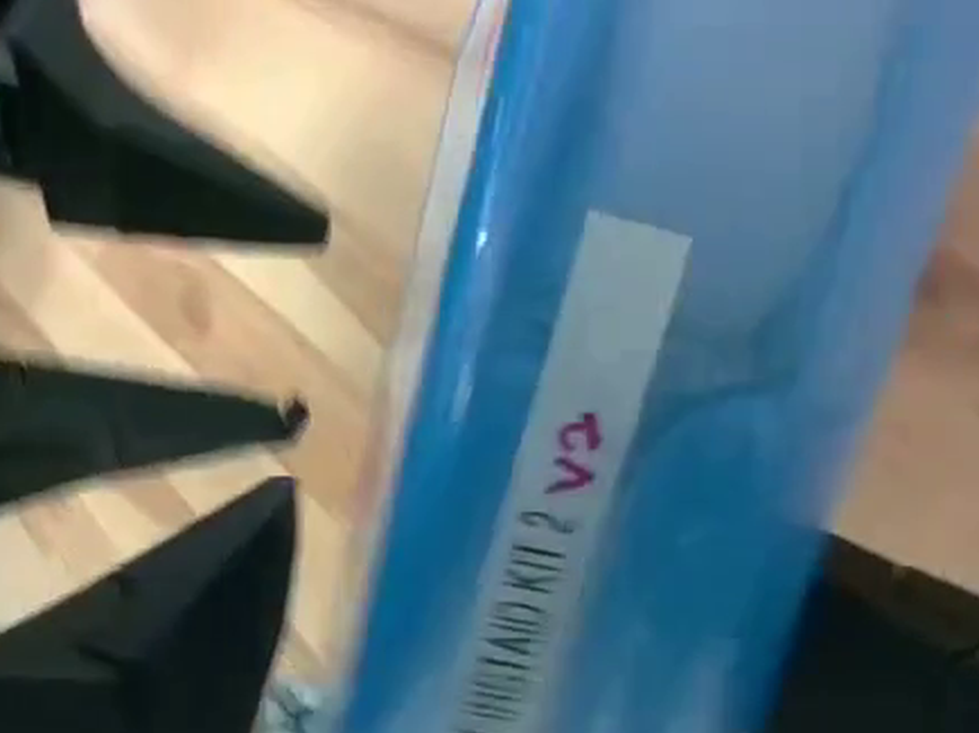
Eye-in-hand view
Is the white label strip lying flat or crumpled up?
Flat

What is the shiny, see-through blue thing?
A plastic packet or pouch

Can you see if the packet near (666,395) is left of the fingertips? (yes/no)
No.

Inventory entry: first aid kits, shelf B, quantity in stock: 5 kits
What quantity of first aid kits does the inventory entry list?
5 kits

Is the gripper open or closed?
Open

